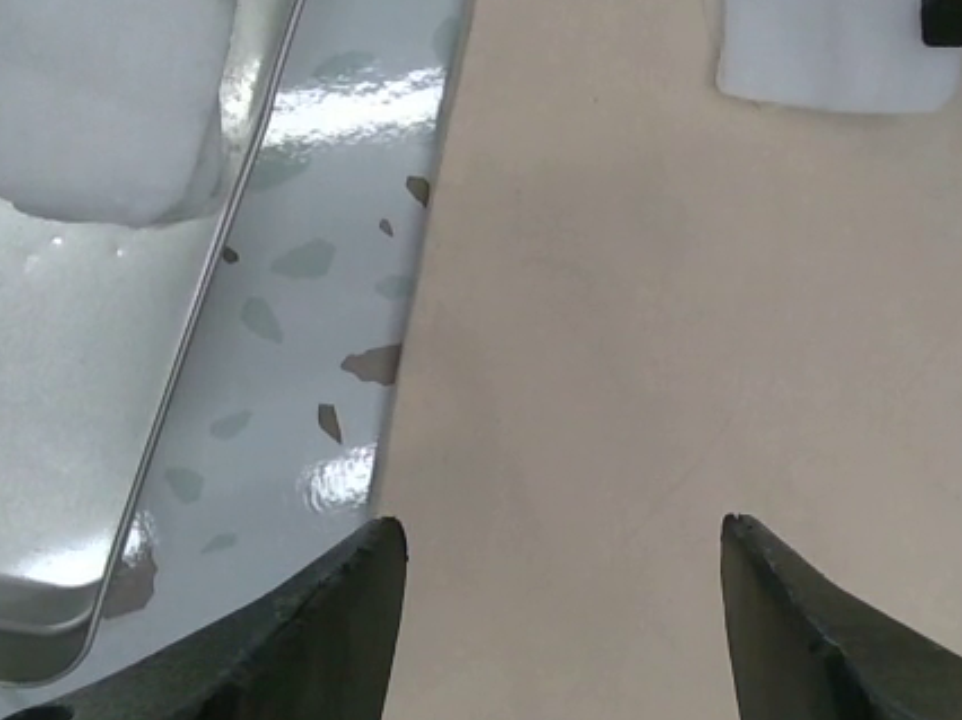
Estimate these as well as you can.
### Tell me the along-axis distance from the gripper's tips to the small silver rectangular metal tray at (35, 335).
approximately 0.073 meters

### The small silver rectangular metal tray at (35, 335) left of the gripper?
yep

